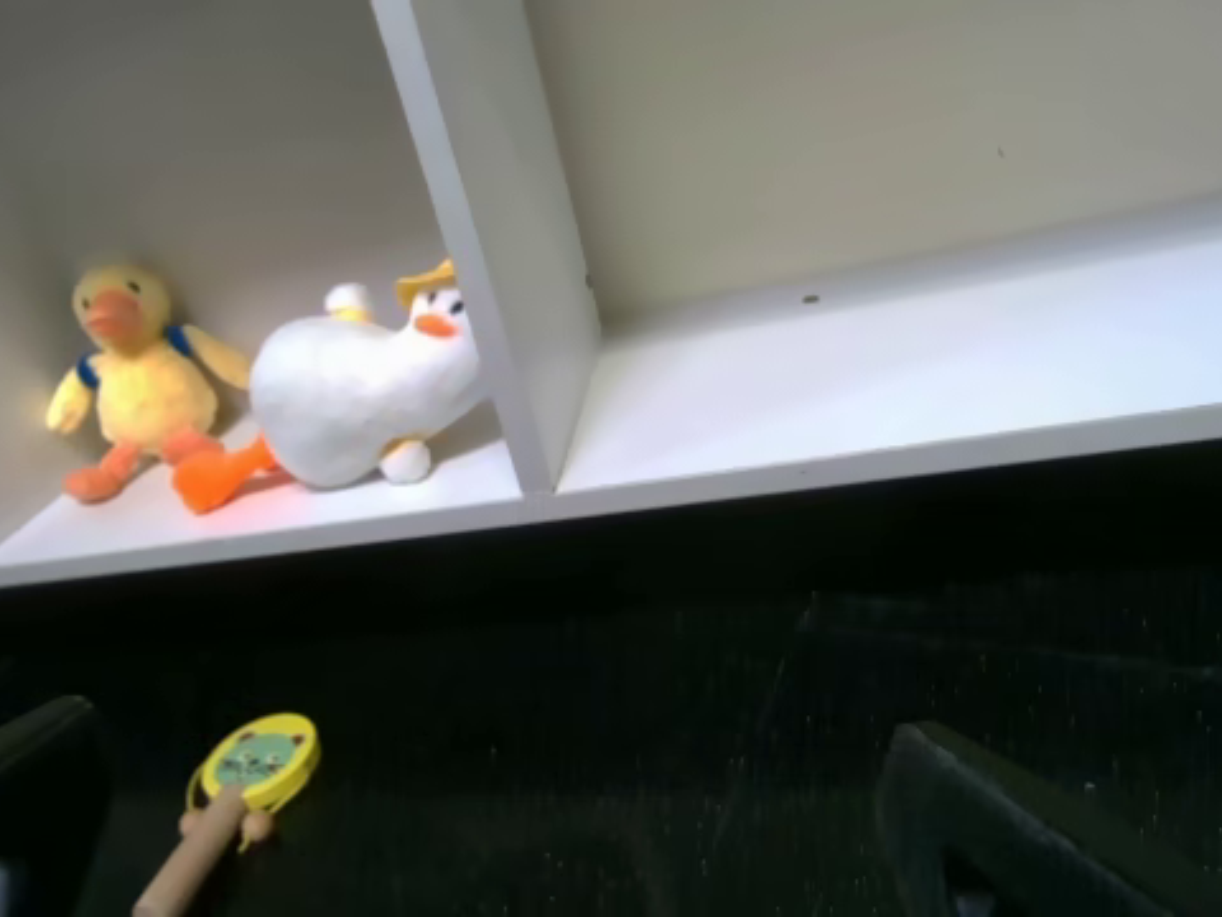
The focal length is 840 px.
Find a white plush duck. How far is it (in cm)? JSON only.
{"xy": [362, 383], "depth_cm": 35.0}
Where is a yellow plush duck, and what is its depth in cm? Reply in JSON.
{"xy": [133, 345], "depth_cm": 46.0}
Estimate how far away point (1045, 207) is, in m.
0.420
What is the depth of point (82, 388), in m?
0.472
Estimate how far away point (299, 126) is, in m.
0.441
